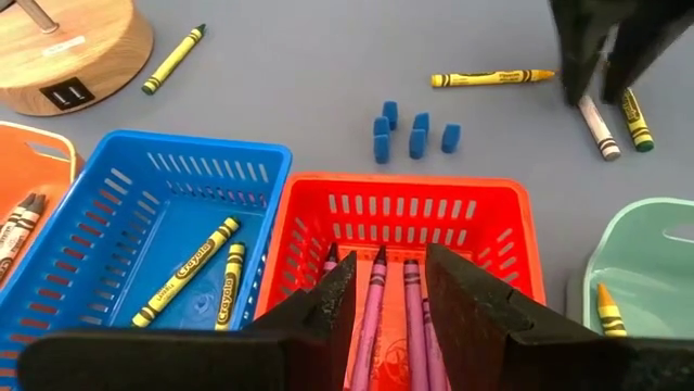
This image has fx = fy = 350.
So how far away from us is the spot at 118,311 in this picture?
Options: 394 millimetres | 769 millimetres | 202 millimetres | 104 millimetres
202 millimetres
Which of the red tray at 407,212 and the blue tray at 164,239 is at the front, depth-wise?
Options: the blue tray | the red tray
the red tray
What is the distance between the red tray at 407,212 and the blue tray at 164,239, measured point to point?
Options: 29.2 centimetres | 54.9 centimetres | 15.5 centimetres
15.5 centimetres
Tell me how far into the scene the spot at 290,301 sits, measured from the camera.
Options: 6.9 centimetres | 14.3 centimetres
6.9 centimetres
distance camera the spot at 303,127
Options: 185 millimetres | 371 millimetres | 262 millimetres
262 millimetres
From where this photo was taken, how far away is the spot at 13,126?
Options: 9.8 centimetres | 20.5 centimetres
20.5 centimetres
